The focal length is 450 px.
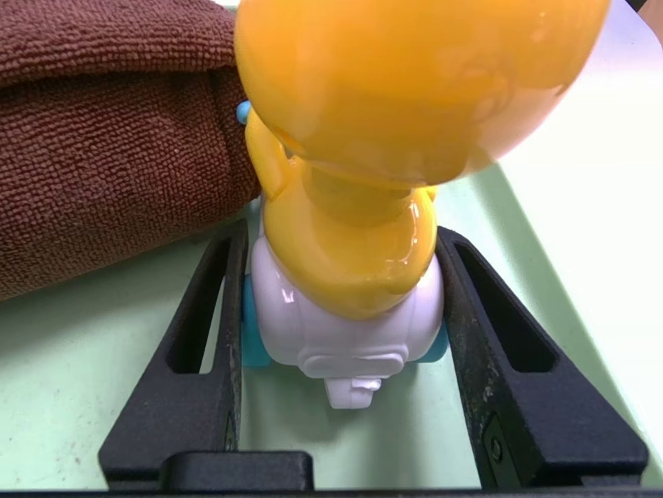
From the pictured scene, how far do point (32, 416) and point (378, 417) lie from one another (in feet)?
0.30

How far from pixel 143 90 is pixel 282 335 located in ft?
0.26

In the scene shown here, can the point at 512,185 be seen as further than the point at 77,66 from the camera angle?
Yes

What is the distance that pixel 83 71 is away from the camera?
0.09 meters

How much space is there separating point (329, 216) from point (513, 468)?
7.3 centimetres

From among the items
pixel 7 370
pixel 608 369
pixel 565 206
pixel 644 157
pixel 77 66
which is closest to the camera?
pixel 77 66

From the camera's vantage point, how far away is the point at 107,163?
9.6 cm

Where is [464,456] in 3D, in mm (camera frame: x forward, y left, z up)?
(125, -37, -58)

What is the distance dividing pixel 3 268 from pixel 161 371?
0.04 metres

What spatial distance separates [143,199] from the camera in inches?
4.06

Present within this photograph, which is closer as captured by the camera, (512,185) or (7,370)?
(7,370)

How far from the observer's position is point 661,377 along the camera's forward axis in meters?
0.15

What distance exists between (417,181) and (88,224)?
2.89 inches

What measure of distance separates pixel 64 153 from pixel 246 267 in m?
0.07

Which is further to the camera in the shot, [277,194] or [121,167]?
[277,194]

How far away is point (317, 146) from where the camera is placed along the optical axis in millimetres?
84

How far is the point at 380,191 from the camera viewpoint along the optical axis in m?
0.11

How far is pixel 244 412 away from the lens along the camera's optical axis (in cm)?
12.0

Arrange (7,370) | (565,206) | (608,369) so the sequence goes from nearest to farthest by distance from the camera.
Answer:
(7,370) < (608,369) < (565,206)

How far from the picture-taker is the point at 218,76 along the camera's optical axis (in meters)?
0.11

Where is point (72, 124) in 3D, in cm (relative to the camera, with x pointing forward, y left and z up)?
(9.0, 5.4, 2.6)

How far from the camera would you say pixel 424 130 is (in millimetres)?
76

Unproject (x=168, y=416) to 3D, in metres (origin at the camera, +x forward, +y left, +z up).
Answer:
(0.094, 0.035, -0.036)
